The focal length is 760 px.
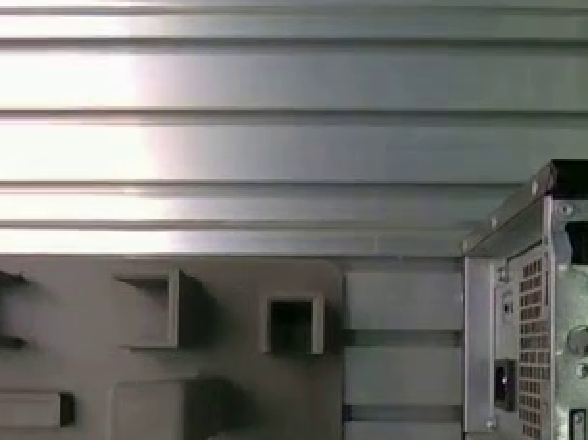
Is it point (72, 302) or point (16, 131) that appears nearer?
point (72, 302)

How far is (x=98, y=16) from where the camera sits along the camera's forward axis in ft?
1.457

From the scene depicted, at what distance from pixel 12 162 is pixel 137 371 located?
13.6 cm

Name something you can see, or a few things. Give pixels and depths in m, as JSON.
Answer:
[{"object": "slatted tabletop", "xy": [193, 83], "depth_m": 0.434}]

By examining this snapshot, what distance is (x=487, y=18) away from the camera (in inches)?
17.03

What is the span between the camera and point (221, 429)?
391 mm

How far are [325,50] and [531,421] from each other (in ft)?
0.776

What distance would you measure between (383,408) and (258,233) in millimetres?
115

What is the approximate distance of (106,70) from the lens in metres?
0.438

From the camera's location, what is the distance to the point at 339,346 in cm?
39.7

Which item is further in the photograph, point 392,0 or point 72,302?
point 392,0

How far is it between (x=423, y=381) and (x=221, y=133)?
173 millimetres

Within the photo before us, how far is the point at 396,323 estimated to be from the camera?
40.3 cm

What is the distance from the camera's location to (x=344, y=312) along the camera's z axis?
40.6 centimetres

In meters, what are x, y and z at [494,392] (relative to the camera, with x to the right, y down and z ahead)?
(0.098, 0.084, 0.363)

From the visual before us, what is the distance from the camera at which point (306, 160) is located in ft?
1.386

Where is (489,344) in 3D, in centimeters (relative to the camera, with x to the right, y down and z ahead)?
(10.0, 6.4, 38.4)
